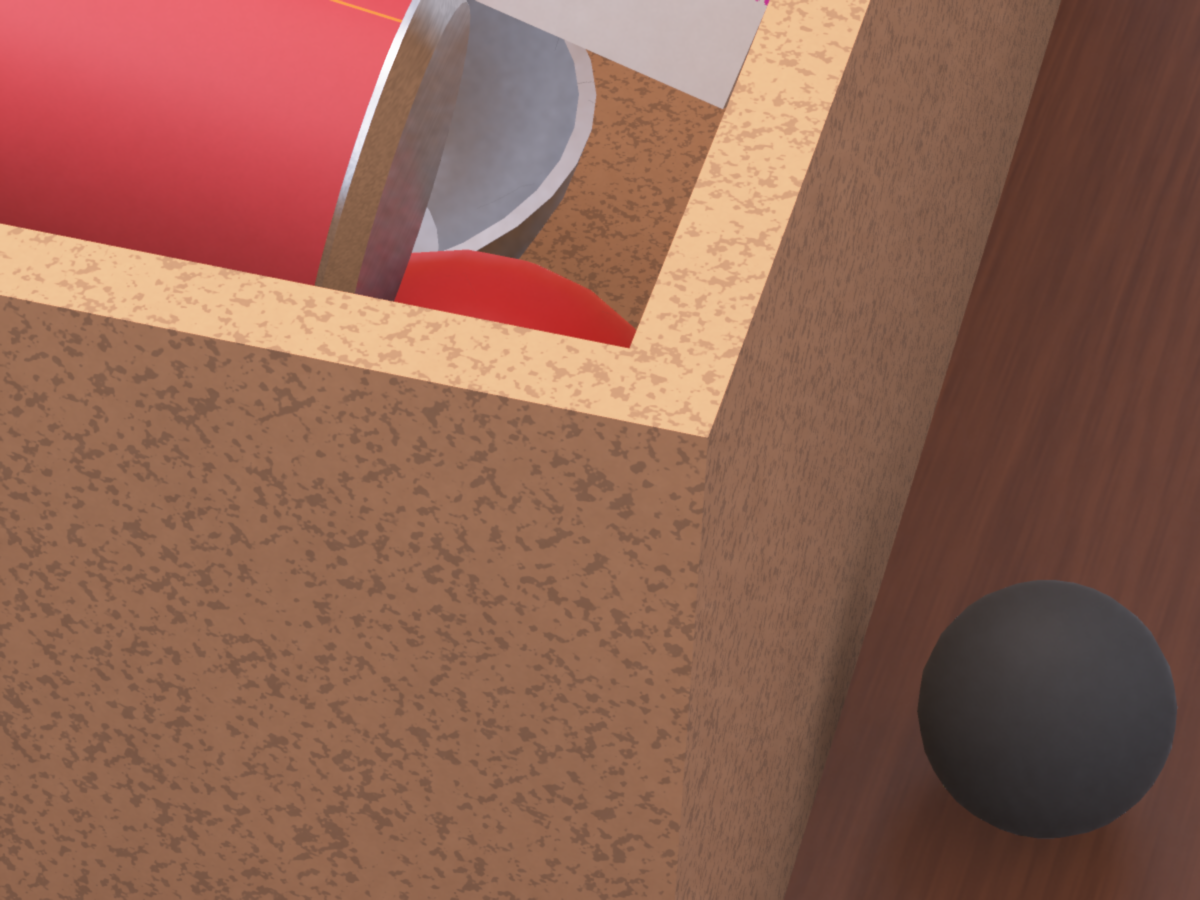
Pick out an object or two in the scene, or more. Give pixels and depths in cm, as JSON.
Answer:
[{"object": "ball", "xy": [1047, 709], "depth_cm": 60.3}]

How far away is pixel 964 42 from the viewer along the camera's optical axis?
24.74 inches

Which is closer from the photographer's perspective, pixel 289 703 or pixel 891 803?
pixel 289 703

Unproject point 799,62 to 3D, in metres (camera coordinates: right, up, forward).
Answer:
(0.024, 0.047, 0.493)

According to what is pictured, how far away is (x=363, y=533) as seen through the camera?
18.29 inches

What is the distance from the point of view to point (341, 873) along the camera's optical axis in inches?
19.87

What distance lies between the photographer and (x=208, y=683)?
0.488 metres

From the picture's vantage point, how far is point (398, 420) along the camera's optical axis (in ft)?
1.482

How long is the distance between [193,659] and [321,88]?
9.3 cm

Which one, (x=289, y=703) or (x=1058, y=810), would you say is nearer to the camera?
(x=289, y=703)

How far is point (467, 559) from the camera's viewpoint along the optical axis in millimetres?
463

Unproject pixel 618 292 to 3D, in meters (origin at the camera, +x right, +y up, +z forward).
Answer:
(0.003, 0.028, 0.721)

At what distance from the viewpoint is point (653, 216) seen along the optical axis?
737 mm

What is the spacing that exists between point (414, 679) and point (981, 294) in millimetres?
272

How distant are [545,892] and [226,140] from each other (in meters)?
0.114

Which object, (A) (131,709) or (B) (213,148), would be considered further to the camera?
(B) (213,148)

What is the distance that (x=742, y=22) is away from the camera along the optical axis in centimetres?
59.6

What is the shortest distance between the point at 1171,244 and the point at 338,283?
242 millimetres
